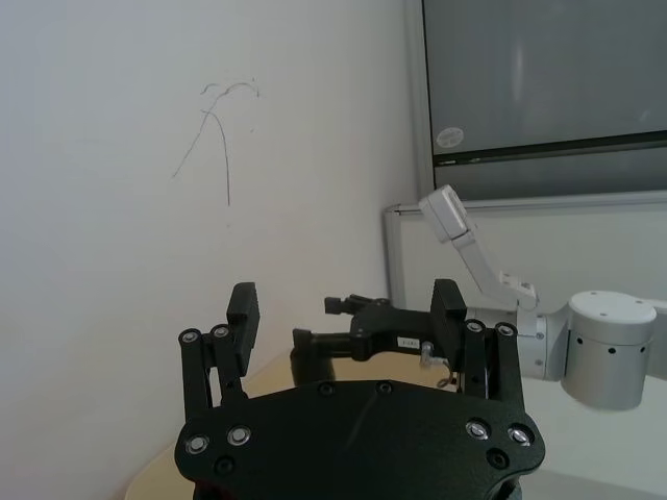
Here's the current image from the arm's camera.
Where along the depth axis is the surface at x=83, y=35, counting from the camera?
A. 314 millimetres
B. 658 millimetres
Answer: A.
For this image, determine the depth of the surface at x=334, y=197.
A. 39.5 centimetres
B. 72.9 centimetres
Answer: B.
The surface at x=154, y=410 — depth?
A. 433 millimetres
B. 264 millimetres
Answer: A.
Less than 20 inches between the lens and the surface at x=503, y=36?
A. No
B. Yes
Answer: A.
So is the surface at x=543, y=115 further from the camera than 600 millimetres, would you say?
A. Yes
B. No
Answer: A.
